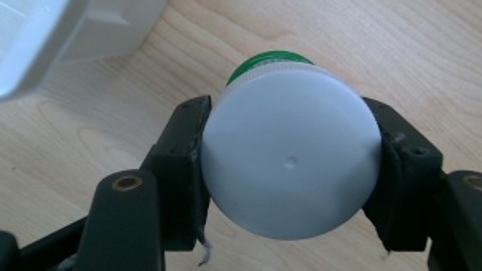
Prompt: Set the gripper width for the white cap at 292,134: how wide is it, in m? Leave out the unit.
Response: 0.041

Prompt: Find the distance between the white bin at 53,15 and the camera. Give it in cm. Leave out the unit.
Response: 8.7

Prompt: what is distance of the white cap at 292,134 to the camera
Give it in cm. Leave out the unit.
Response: 7.8

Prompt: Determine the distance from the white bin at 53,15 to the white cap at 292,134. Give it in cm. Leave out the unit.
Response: 6.7

